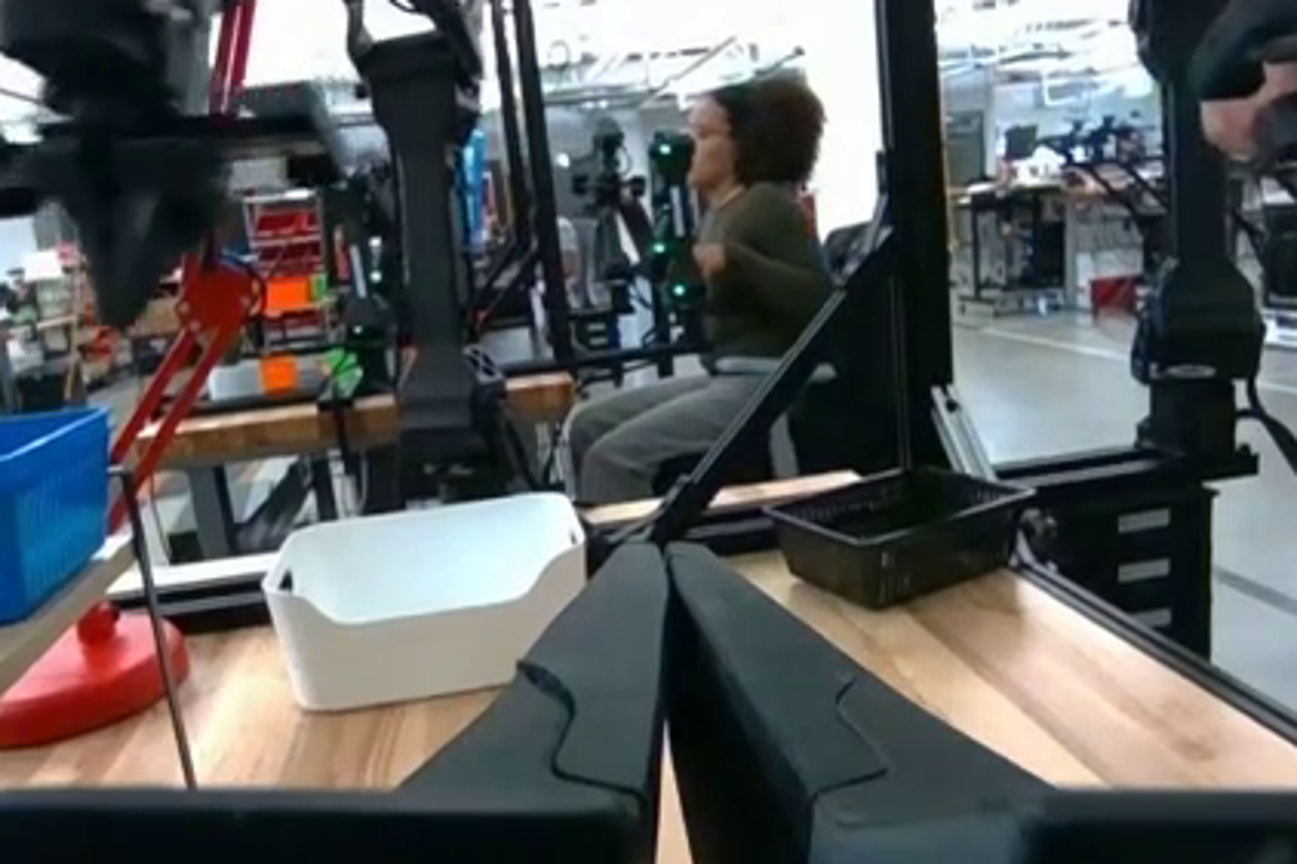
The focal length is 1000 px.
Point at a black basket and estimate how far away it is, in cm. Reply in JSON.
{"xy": [895, 536], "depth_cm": 64.1}
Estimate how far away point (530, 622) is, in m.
0.593
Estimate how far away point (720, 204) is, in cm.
196.1
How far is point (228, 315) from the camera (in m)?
0.667
